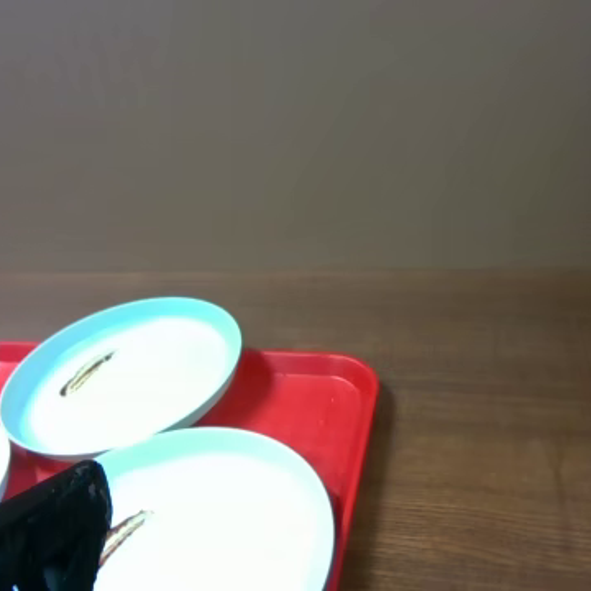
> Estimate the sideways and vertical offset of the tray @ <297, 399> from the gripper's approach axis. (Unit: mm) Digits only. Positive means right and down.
(-54, 177)
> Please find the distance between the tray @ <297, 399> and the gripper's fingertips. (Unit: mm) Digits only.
329
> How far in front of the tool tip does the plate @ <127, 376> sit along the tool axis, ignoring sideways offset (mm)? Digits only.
306
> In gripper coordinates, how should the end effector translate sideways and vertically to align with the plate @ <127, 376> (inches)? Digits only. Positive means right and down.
(-8.0, 7.1)
